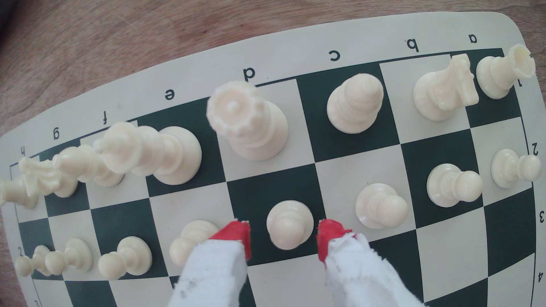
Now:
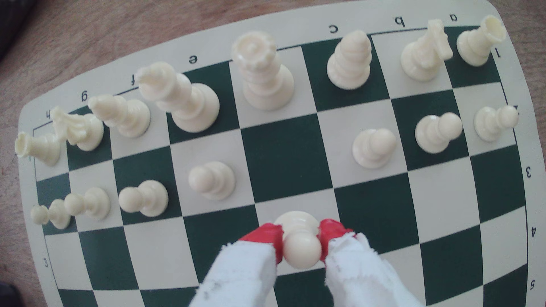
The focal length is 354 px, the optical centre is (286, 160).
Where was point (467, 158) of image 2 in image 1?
[481, 208]
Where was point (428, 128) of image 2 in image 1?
[442, 180]
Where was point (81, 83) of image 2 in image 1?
[52, 119]
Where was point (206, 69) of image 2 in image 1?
[185, 107]
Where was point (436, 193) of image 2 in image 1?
[445, 248]
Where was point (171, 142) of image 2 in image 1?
[151, 195]
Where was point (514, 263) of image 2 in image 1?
out of view
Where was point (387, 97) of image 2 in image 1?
[397, 142]
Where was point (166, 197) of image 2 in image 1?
[150, 256]
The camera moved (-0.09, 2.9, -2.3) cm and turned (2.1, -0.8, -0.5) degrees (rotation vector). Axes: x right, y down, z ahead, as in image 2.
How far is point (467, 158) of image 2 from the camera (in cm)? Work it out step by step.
Match in image 1: (481, 208)
Lens distortion: too large to triangulate
Depth ≈ 16.0 cm
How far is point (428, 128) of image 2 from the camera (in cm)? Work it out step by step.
Match in image 1: (442, 180)
Lens distortion: too large to triangulate
Depth ≈ 15.4 cm
